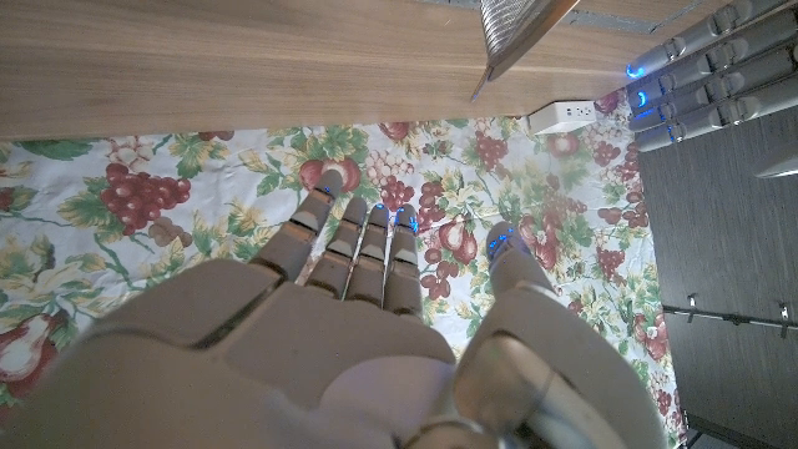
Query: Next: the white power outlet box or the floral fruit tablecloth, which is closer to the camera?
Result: floral fruit tablecloth
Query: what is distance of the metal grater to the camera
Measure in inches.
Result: 6.6
